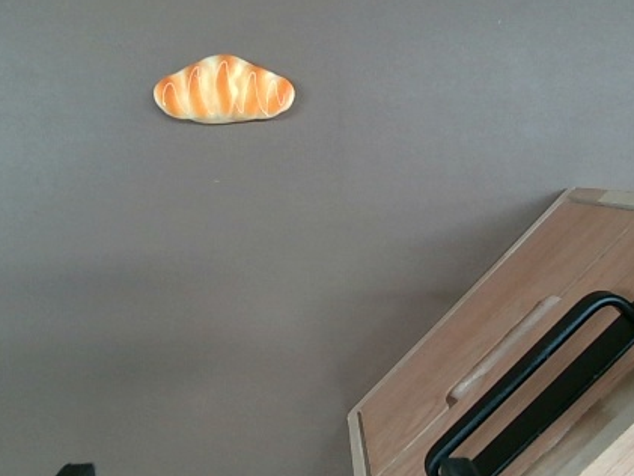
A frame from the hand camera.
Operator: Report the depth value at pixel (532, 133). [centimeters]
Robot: ~58.2 cm
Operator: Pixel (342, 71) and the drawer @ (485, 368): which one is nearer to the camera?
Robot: the drawer @ (485, 368)
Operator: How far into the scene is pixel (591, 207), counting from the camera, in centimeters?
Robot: ~52.0 cm
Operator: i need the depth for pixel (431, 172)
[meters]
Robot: ~0.586 m
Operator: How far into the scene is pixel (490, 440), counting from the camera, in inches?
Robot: ~14.7 in
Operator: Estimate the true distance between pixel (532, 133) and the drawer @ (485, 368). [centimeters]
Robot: ~26.3 cm
